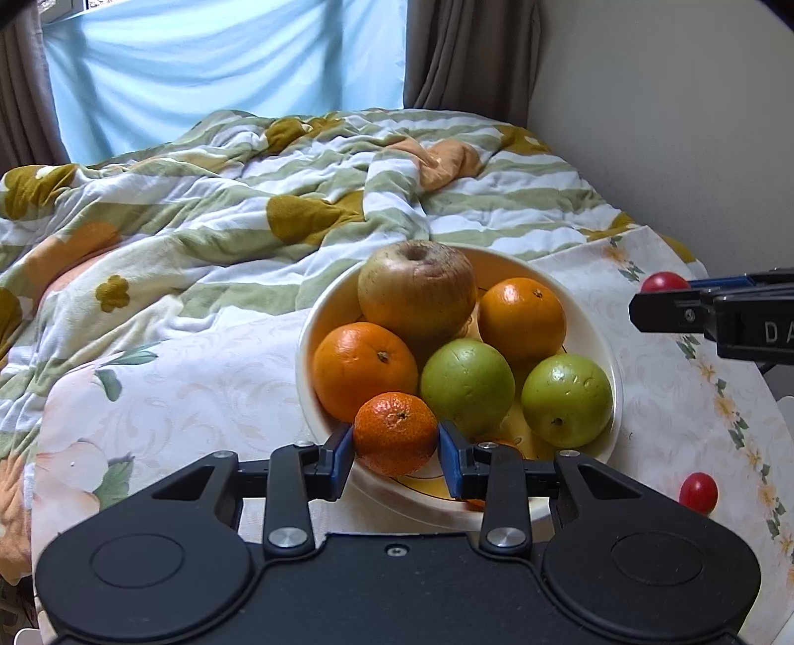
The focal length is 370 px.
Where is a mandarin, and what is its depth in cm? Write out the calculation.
Position in the image: (360, 361)
Endpoints: (315, 388), (406, 345)
Size in pixels = sqrt((406 - 315)^2 + (388 - 345)^2) = 101 px
Real size ≈ 5.2 cm
Distance from the camera = focal length * real size / size in pixels = 370 * 5.2 / 101 = 19.0 cm
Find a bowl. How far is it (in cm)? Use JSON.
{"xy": [420, 495], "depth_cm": 16.4}
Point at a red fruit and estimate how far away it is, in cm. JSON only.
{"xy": [698, 489], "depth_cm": 16.7}
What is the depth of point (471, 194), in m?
0.721
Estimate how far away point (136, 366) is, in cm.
22.5
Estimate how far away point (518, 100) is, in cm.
105.8
